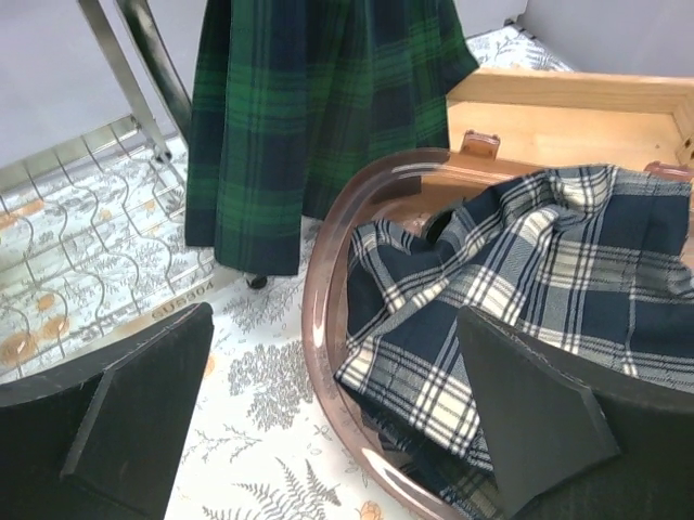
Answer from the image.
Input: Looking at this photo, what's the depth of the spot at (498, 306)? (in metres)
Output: Approximately 0.293 m.
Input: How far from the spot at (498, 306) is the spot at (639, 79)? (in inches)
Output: Approximately 20.0 in.
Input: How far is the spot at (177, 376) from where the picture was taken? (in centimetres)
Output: Approximately 11.7 cm.
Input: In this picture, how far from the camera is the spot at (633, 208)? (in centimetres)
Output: Approximately 30.7 cm.
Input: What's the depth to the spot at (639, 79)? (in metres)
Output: Approximately 0.581 m.
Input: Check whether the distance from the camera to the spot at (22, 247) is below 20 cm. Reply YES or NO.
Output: NO.
